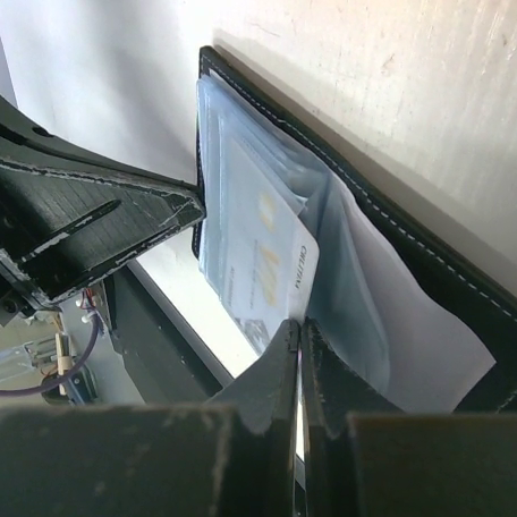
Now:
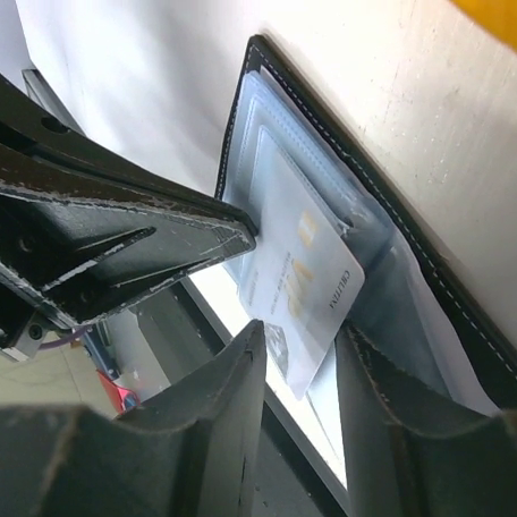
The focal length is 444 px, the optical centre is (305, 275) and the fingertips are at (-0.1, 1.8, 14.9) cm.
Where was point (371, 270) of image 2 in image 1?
[319, 231]
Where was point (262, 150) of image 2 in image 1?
[224, 139]
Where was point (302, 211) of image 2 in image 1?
[259, 192]
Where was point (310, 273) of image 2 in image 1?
[275, 257]
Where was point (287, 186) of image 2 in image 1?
[245, 171]
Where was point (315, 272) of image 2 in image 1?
[279, 254]
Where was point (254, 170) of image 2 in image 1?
[220, 163]
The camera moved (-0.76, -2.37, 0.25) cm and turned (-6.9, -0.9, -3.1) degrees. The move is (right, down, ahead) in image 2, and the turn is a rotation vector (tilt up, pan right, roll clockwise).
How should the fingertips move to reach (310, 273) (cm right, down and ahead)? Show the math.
Same point in image 1: (275, 257)
Lens distortion: small
With the camera's turn undone = (275, 257) rotated by (6.9, 0.9, 3.1) degrees = (284, 202)
Shift in y = 202 − 273 = -71 px
Pixels from centre = 202 − 275 = -73 px
Depth = (focal length × move down − pixels from centre × move ahead) / shift = (444 × (-2.37) − (-73) × 0.25) / (-71) = (-1052.28 − (-18.25)) / (-71) = -1034.03 / (-71) = 14.6 cm
Right of the camera = (x − centre x) × depth / focal length = (310 − 305) × 14.6 / 444 = 0.2 cm
Down from the camera = (y − centre y) × depth / focal length = (273 − 275) × 14.6 / 444 = -0.1 cm
From the fingertips = (right, down, depth) − fingertips = (0.2, -0.1, 14.6) − (-0.1, 1.8, 14.9) = (0.3, -1.9, -0.3) cm
Between the fingers? maybe
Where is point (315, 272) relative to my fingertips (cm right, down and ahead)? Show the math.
Same point in image 1: (279, 254)
Lens distortion: small
With the camera's turn undone = (279, 254) rotated by (6.9, 0.9, 3.1) degrees = (288, 199)
Shift in y = 199 − 272 = -73 px
Pixels from centre = 199 − 275 = -76 px
Depth = (focal length × move down − pixels from centre × move ahead) / shift = (444 × (-2.37) − (-76) × 0.25) / (-73) = (-1052.28 − (-19)) / (-73) = -1033.28 / (-73) = 14.2 cm
Right of the camera = (x − centre x) × depth / focal length = (315 − 305) × 14.2 / 444 = 0.3 cm
Down from the camera = (y − centre y) × depth / focal length = (272 − 275) × 14.2 / 444 = -0.1 cm
From the fingertips = (right, down, depth) − fingertips = (0.3, -0.1, 14.2) − (-0.1, 1.8, 14.9) = (0.4, -1.9, -0.7) cm
Between the fingers? no
